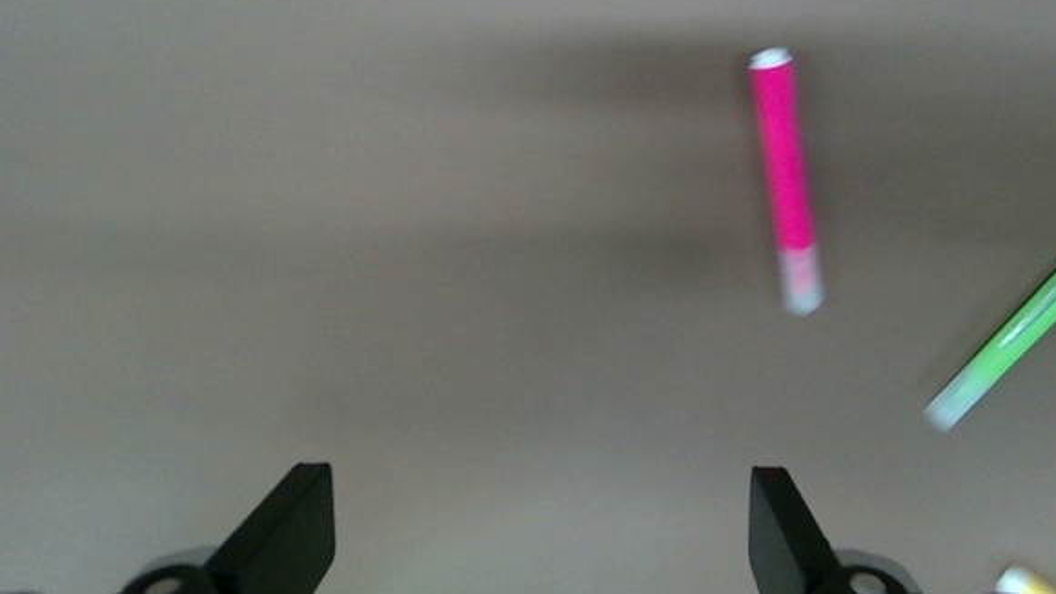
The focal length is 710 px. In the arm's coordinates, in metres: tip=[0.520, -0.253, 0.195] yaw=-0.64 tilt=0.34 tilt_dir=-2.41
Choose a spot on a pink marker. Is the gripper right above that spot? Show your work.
Pink marker: pixel (774, 88)
Going straight down, the gripper lands at: (594, 172)
Error right in the image ≈ 0.082 m
Error up in the image ≈ 0.044 m
Image right, in the arm's axes = (cos(yaw), sin(yaw)) = (cos(-0.64), sin(-0.64)) = (0.802, -0.597)
Image up, in the arm's axes = (-sin(yaw), cos(yaw)) = (0.597, 0.802)
Move = error right × image right + error up × image up = 0.082 × (0.802, -0.597) + 0.044 × (0.597, 0.802) = (0.092, -0.014) m
Goal = tip + move = (0.520, -0.253) + (0.092, -0.014) = (0.612, -0.267) m
Distance to move = √(0.092² + (-0.014)²) = 0.093 m
Lined up (within 0.02 m)? 0.093 ≥ 0.02, so no
